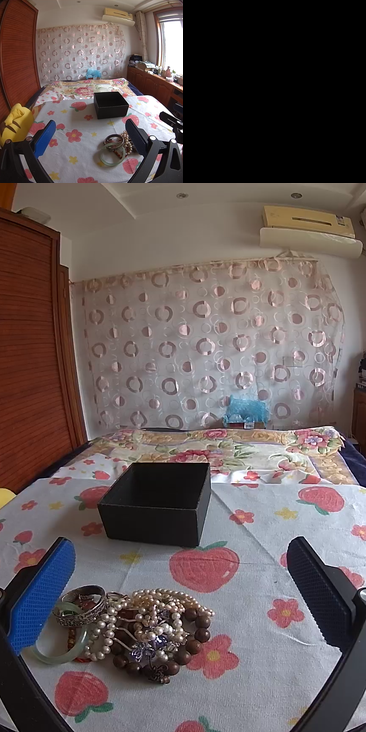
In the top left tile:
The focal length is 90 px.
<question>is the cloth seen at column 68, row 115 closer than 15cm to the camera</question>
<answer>No.</answer>
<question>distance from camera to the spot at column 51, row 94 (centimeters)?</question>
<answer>About 103.2cm.</answer>
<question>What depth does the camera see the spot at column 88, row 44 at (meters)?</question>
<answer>About 1.912m.</answer>
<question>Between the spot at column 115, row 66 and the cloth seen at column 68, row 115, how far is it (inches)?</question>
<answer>About 81.8in.</answer>
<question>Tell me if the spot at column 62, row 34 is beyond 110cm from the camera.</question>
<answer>Yes.</answer>
